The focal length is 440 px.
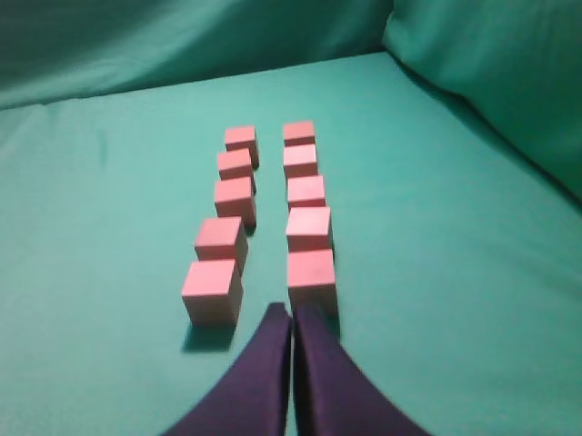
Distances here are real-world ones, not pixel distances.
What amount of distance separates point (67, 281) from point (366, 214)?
0.777 feet

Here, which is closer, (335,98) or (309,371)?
(309,371)

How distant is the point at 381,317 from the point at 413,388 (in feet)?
0.159

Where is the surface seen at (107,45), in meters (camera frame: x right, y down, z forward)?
(-0.278, -0.234, 0.676)

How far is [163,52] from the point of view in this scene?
692 millimetres

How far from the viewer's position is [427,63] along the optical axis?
56.9cm

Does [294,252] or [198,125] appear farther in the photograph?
[198,125]

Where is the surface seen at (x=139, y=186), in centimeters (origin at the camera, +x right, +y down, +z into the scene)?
(-15.1, -1.5, 44.1)

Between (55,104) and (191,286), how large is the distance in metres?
0.512

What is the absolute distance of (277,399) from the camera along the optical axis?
0.076 metres

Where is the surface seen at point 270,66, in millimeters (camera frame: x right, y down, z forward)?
(-37, -222, 735)

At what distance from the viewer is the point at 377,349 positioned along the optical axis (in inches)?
10.29

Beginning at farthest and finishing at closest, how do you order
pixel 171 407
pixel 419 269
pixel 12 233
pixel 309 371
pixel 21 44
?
pixel 21 44
pixel 12 233
pixel 419 269
pixel 171 407
pixel 309 371

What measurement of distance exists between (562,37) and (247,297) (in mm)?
311

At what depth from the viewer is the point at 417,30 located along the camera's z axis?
59.5 centimetres

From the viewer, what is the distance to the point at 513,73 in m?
0.407

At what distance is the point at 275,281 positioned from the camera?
1.027ft

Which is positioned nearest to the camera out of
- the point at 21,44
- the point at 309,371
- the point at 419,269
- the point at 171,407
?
the point at 309,371

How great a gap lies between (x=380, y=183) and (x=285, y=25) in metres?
0.415

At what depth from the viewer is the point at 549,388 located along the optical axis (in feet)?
0.760

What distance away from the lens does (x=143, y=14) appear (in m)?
0.664

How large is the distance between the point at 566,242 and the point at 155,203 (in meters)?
0.333
